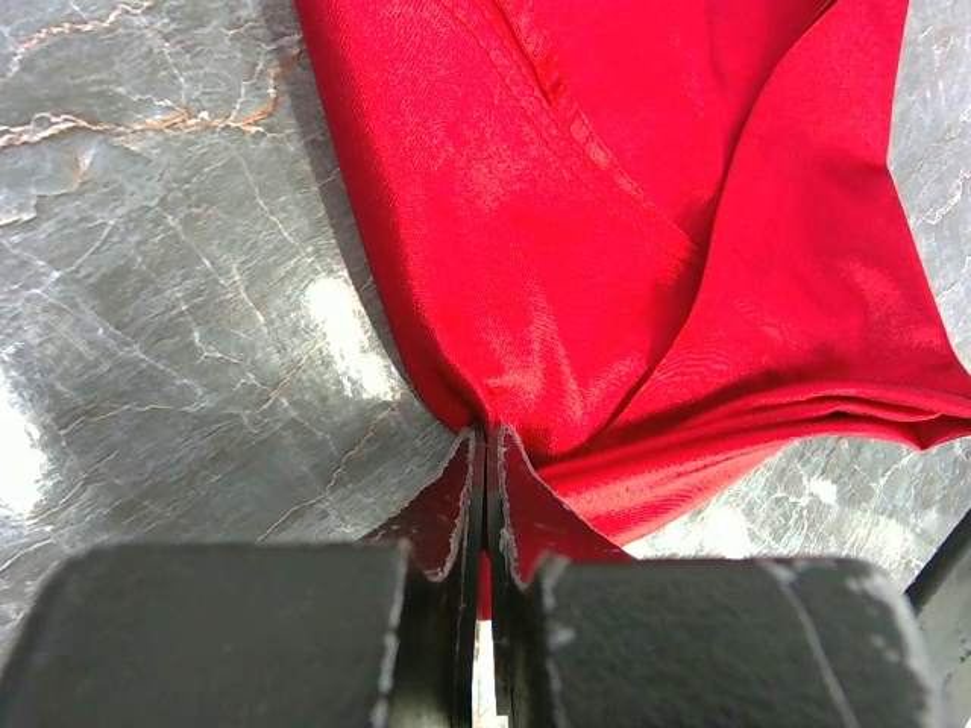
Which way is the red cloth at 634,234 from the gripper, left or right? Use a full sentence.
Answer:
To bring the tool in line with the red cloth at 634,234, nudge it right.
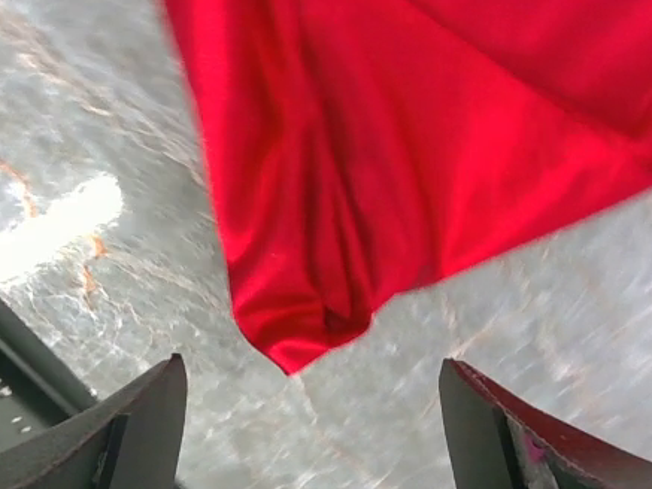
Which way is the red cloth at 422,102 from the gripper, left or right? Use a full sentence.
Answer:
To bring the tool in line with the red cloth at 422,102, nudge it right.
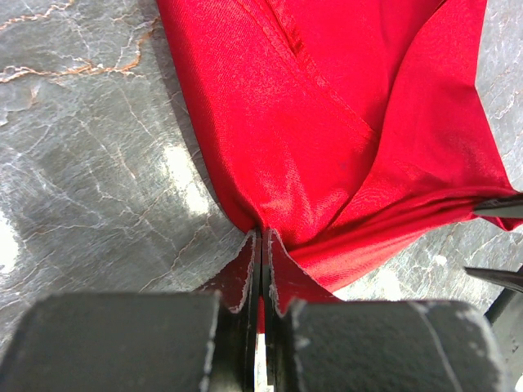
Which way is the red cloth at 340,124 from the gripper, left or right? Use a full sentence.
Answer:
To bring the tool in line with the red cloth at 340,124, nudge it right.
